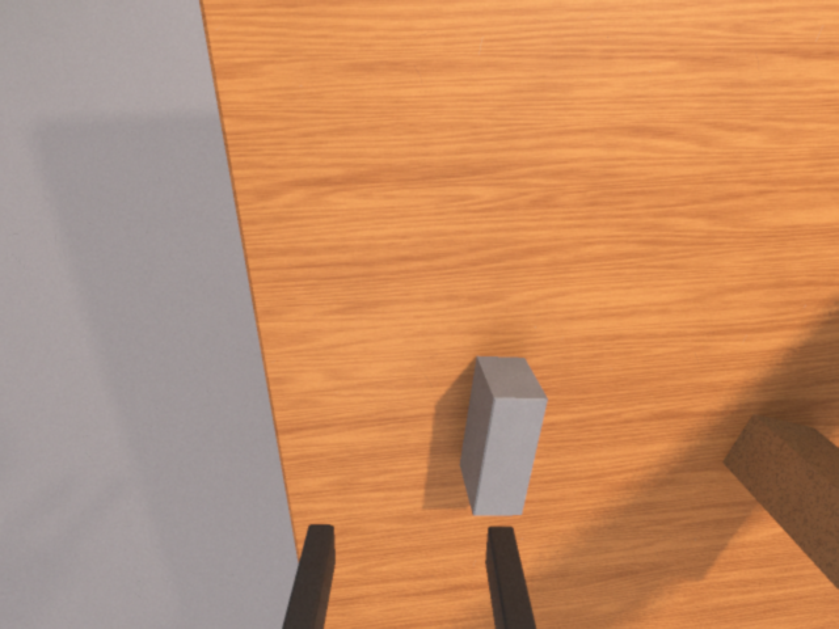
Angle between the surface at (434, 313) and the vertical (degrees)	90
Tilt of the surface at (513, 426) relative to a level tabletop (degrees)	0
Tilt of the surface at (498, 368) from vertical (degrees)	0
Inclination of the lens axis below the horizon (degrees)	64
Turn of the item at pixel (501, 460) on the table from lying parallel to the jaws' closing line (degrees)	85
